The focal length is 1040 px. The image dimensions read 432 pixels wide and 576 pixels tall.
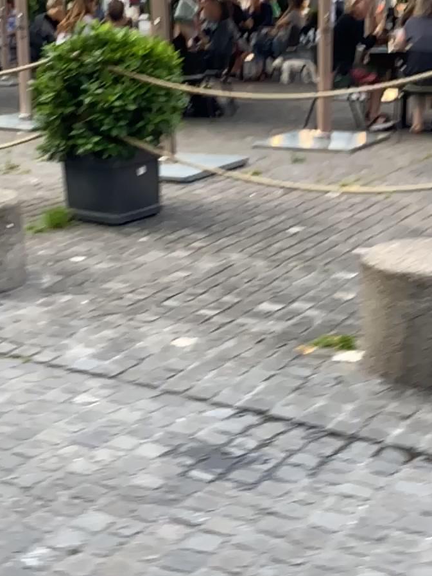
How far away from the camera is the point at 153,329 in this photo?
4.16m

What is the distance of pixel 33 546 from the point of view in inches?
99.7

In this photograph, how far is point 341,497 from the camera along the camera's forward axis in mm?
2780

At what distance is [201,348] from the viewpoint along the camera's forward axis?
12.9 ft

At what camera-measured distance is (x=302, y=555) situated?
2.49 meters

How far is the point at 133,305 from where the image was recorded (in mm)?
4471

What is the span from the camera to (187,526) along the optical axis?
2629 millimetres

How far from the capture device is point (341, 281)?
188 inches

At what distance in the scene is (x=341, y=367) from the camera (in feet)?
12.2
